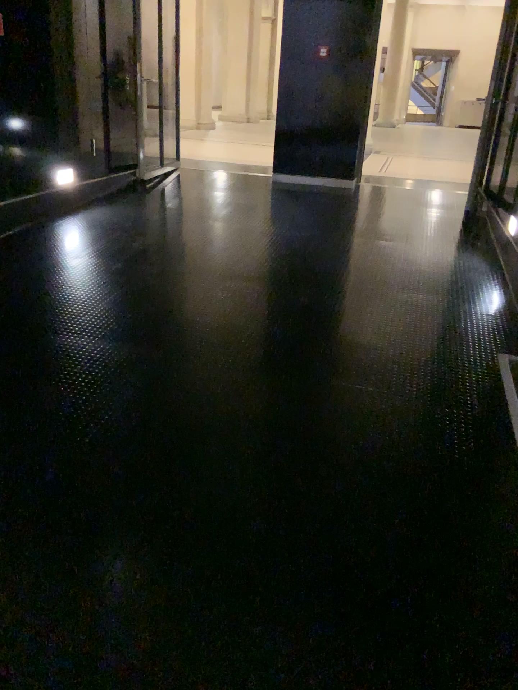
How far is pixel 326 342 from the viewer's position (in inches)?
129

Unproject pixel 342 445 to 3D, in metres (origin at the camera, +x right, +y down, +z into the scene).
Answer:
(0.36, 0.46, 2.43)

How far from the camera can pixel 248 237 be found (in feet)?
16.4

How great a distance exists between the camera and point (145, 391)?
272 centimetres

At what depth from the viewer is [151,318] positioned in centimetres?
346

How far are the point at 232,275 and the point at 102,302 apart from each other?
38.3 inches

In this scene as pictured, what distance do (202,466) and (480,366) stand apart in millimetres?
1656

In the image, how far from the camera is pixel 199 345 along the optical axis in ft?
10.4

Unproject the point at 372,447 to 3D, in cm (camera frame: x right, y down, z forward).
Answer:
(48, 46, 242)

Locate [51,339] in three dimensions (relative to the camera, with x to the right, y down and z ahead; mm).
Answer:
(-1135, 12, 3152)

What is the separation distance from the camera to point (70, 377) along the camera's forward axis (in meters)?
2.82

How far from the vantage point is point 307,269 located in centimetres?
428

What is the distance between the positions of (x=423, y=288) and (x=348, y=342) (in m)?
1.06

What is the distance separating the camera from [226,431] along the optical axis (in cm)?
248

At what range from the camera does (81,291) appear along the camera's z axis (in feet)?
12.6
